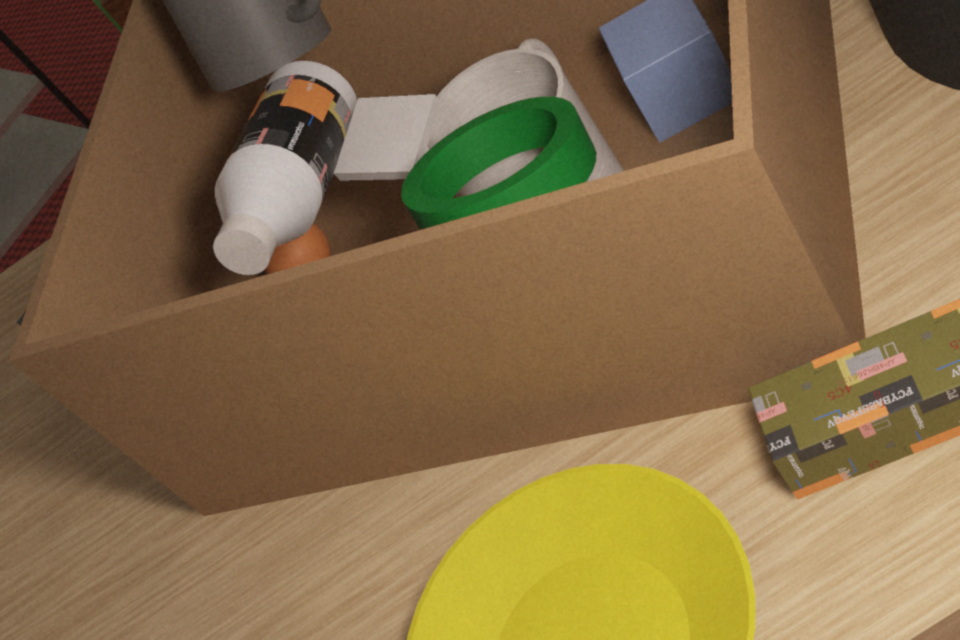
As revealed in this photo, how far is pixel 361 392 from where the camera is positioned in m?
0.733

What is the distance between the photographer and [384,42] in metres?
0.929

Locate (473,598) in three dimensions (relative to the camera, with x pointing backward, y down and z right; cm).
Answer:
(-70.6, 13.8, -0.3)

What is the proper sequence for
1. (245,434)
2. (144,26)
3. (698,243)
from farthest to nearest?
(144,26) → (245,434) → (698,243)

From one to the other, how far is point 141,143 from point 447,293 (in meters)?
0.296

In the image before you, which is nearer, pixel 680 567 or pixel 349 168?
pixel 680 567

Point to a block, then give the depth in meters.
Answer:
(669, 64), 0.809 meters

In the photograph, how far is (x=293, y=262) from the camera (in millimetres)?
895

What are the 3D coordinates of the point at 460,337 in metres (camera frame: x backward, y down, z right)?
(-0.688, 0.008, -0.009)

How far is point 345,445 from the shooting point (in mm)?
775

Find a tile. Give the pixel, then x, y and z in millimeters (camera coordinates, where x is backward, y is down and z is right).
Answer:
(386,137), at (-801, -103, -53)

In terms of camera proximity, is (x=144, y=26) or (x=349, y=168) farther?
(x=144, y=26)

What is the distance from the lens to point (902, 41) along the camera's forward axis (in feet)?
2.533

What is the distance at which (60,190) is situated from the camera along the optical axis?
2.535 meters

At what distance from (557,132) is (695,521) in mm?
197

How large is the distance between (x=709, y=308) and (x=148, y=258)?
0.360 m

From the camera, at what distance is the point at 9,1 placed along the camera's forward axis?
311.3 centimetres

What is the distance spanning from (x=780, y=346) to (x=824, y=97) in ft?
0.524

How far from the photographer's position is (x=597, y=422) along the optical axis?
0.737 metres
